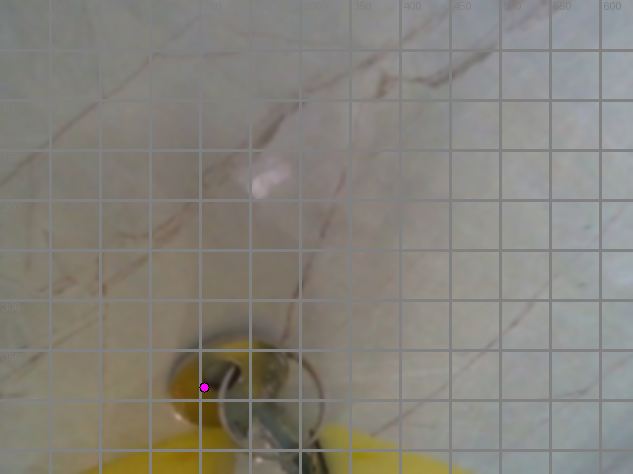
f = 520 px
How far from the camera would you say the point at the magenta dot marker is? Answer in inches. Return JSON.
{"answer_in": 3.3}
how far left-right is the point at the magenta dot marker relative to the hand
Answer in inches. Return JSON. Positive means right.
{"right_in": -0.4}
